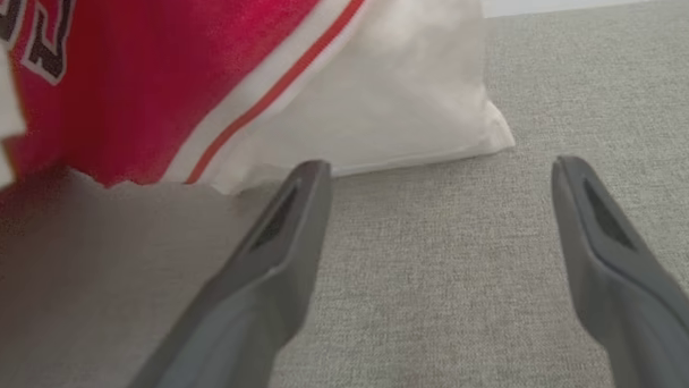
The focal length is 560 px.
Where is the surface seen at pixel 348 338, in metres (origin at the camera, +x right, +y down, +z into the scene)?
(0.002, 0.049, 0.196)

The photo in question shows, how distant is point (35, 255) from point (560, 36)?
1.013 ft

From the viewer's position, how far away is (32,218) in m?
0.297

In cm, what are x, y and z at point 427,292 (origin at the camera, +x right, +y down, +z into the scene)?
(3.0, 3.5, 20.0)

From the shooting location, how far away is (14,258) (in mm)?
277

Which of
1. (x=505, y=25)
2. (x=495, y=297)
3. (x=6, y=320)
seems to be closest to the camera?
(x=495, y=297)

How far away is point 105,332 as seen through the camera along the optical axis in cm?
22.8

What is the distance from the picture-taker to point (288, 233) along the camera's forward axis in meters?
0.094

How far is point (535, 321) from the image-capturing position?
0.180 meters

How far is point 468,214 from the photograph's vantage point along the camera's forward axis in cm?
22.3

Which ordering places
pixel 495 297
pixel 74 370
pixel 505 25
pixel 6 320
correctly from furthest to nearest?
pixel 505 25 > pixel 6 320 > pixel 74 370 > pixel 495 297

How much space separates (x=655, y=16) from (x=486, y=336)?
28.5 cm

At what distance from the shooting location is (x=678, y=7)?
34.9 cm

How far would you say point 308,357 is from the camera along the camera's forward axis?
195 millimetres

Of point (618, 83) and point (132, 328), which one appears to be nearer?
point (132, 328)

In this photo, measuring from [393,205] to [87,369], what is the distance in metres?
0.125

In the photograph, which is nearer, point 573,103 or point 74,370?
point 74,370

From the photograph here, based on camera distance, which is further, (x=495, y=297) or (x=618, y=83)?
(x=618, y=83)

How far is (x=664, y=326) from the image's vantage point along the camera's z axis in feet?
0.221

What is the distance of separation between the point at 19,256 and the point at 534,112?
246 millimetres

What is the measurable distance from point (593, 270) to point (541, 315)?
0.353ft

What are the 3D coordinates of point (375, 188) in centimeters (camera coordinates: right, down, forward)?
(1.5, -0.3, 25.0)

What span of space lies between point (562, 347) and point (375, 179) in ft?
0.379
